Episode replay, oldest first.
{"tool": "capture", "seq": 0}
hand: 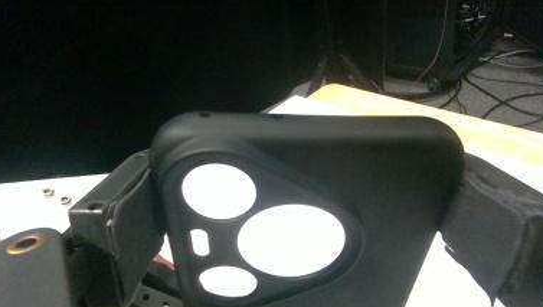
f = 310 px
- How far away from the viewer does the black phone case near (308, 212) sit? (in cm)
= 8.1
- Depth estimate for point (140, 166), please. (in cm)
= 8.3
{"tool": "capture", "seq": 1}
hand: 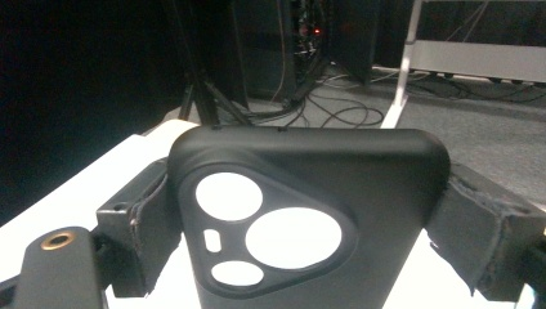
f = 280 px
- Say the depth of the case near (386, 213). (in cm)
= 8.2
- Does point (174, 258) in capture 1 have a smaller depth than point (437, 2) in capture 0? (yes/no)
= yes
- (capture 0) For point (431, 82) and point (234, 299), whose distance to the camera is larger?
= point (431, 82)
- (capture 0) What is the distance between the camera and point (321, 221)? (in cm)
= 8.3
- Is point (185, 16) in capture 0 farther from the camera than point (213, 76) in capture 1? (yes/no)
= no
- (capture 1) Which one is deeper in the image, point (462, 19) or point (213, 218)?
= point (462, 19)
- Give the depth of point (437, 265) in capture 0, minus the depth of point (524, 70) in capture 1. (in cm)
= -94.6
